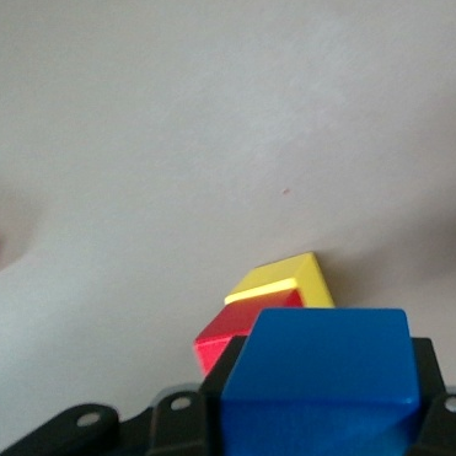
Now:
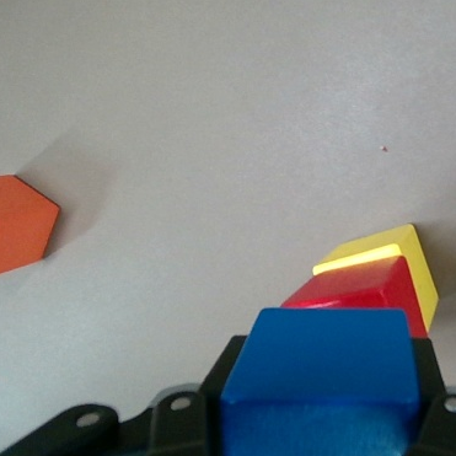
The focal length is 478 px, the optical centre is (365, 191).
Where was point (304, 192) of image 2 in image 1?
[218, 226]
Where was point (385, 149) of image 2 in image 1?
[287, 191]
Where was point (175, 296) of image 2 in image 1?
[107, 315]
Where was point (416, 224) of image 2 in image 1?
[315, 251]
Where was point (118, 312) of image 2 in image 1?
[54, 330]
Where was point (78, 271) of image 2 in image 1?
[12, 294]
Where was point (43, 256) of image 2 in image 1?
out of view
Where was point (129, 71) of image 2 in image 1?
[51, 117]
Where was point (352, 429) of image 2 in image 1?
moved
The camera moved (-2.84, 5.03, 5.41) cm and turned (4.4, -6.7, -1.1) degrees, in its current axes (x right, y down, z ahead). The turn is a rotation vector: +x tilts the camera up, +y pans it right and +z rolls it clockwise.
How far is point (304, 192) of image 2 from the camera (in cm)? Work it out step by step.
In image 1: (218, 226)
Lens distortion: small
With the camera's turn undone = (218, 226) rotated by (-4.4, 6.7, 1.1) degrees = (275, 259)
Shift in y = 259 - 192 = 67 px
Pixels from centre = 259 - 191 = 68 px
Depth = (focal length * move down - pixels from centre * move ahead) / shift = (478 * 5.03 - 68 * 5.41) / 67 = (2404.34 - 367.88) / 67 = 2036.46 / 67 = 30.4 cm
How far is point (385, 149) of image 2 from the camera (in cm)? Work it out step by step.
In image 1: (287, 191)
Lens distortion: small
With the camera's turn undone = (287, 191) rotated by (-4.4, 6.7, 1.1) degrees = (343, 227)
Shift in y = 227 - 149 = 78 px
Pixels from centre = 227 - 191 = 36 px
Depth = (focal length * move down - pixels from centre * move ahead) / shift = (478 * 5.03 - 36 * 5.41) / 78 = (2404.34 - 194.76) / 78 = 2209.58 / 78 = 28.3 cm
